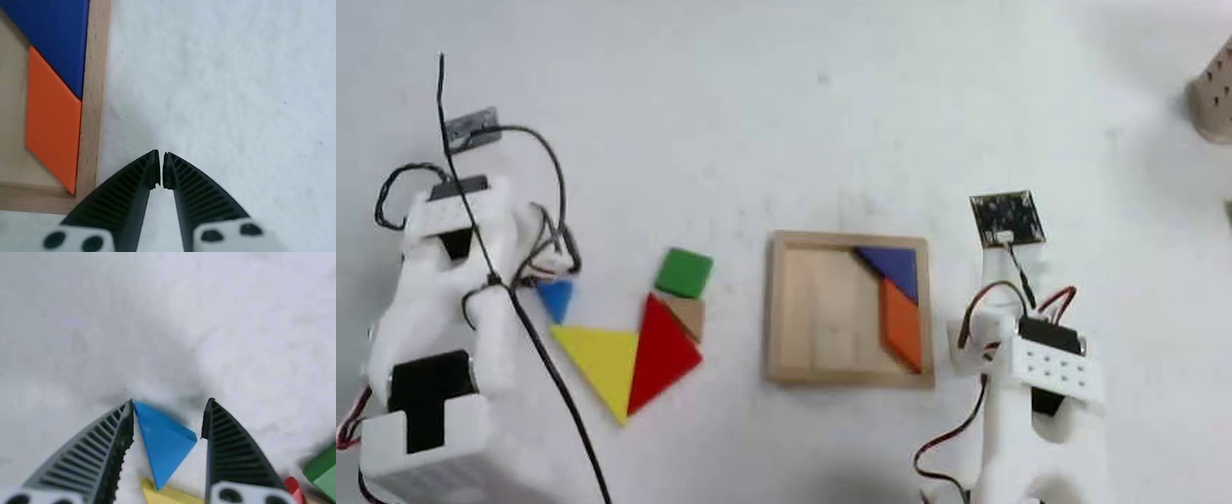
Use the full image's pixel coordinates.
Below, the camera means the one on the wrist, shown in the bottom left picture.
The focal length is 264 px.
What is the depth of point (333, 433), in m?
0.130
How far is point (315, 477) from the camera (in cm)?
12.8
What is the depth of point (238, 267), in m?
0.105
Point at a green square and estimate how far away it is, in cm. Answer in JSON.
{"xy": [321, 472], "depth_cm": 12.7}
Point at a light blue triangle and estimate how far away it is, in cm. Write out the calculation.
Location: (163, 442)
Edge pixels: (144, 446), (194, 432)
Size in pixels = √((194 − 144)² + (446 − 432)²) = 52 px
Real size ≈ 2.3 cm
Distance = focal length × real size / size in pixels = 264 × 2.3 / 52 = 11.7 cm
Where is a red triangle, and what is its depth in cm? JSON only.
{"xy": [295, 487], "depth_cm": 13.1}
